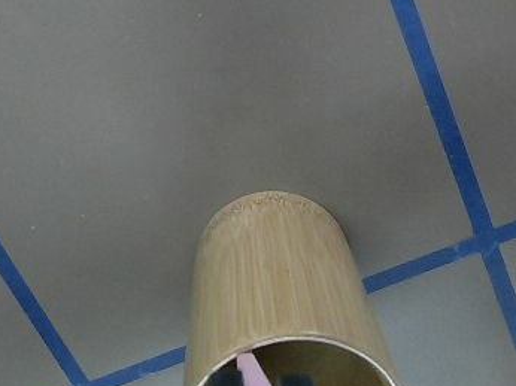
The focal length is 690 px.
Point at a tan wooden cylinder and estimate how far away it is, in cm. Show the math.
Position in the image: (276, 279)
Edges: (191, 314), (378, 325)
Apparent span = √((378 - 191)² + (325 - 314)²) = 187 px
True span ≈ 7.2 cm
Depth = focal length × true span / apparent span = 690 × 7.2 / 187 = 26.6 cm
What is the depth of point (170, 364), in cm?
38.9
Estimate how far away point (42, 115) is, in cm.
33.8
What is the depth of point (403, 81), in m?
0.329
